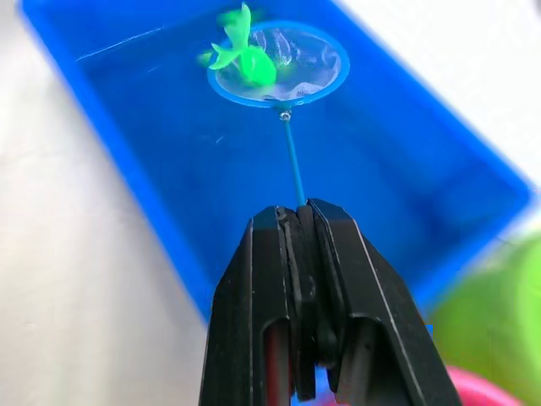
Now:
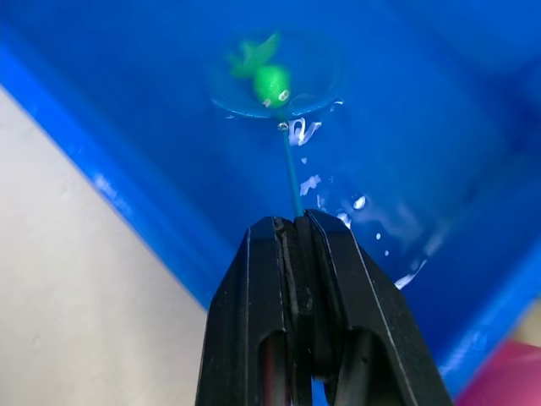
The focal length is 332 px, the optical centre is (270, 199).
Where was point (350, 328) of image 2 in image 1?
on the gripper
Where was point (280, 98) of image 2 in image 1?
moved
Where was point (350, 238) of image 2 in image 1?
on the gripper
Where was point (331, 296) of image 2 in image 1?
on the gripper
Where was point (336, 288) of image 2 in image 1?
on the gripper
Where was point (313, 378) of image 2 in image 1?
on the gripper
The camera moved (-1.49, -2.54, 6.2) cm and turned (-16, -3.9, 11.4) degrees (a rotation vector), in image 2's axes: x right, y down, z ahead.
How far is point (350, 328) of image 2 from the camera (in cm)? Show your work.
Same point in image 1: it moves with the camera, so can't triangulate
Depth ≈ 5.5 cm
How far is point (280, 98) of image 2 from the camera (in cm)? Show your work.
Same point in image 1: it moved, so can't triangulate
Depth ≈ 15.5 cm
